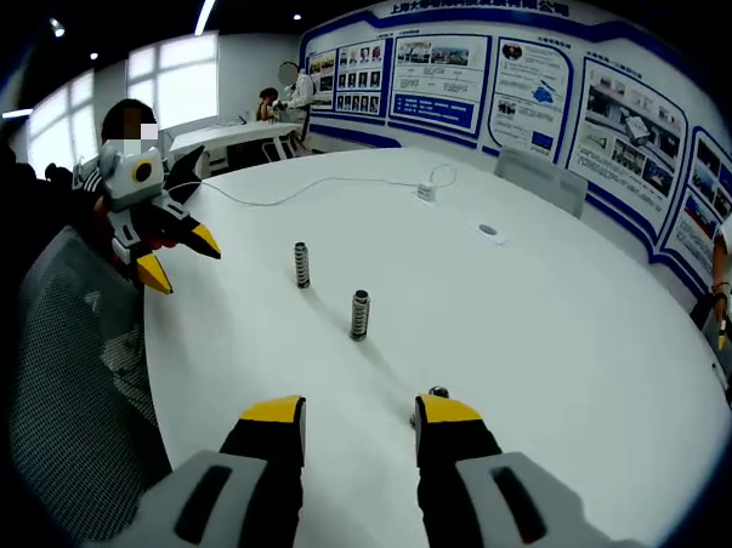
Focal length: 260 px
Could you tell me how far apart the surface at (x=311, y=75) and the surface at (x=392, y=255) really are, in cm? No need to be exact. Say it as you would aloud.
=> four hundred forty-six centimetres
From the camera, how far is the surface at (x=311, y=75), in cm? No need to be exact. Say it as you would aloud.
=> three hundred twenty-six centimetres
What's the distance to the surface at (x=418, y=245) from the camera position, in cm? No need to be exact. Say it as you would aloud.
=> forty-one centimetres
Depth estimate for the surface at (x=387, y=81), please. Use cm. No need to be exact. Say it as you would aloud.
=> two hundred thirty-three centimetres
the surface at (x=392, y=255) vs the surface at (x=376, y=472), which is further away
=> the surface at (x=392, y=255)
